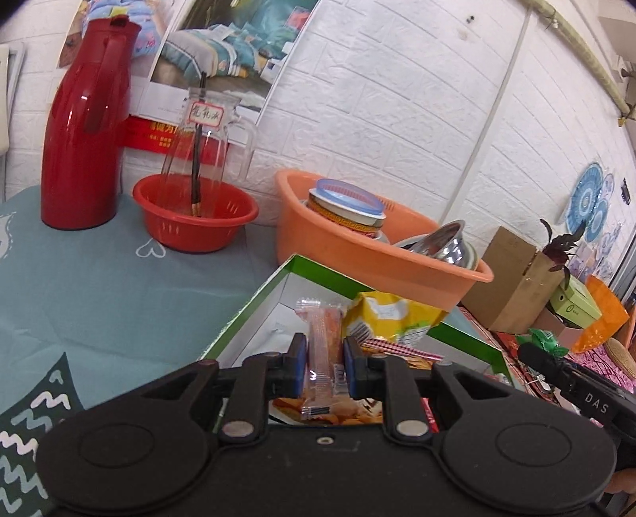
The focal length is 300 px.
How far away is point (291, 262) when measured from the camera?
0.302 meters

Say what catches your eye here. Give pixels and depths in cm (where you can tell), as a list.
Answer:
- long clear-wrapped orange snack stick [323,349]
- open green-edged box [254,302]: 22.8 cm
- yellow snack bag [392,318]: 23.9 cm
- orange basin [357,259]: 31.1 cm
- red thermos [86,131]
- red strainer bowl [195,223]: 30.8 cm

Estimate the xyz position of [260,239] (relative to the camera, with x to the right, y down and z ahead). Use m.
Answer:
(-0.105, -0.054, 0.470)

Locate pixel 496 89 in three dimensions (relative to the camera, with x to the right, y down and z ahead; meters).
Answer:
(0.376, -0.403, 0.477)

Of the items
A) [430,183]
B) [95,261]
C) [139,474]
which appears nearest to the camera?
[139,474]

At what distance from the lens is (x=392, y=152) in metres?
0.515

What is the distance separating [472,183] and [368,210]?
15.30 inches

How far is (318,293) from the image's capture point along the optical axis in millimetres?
324

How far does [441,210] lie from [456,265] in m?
0.305

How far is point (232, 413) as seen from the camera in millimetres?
65

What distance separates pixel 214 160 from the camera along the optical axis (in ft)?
1.284

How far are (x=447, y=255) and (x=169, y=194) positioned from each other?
0.386m

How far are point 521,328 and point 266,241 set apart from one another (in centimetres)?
76.3

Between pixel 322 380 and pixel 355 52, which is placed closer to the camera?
pixel 322 380

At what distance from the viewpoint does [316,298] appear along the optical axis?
0.327m

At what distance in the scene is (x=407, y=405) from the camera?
68 mm

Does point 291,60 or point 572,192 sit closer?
point 291,60

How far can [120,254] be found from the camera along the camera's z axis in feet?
0.972
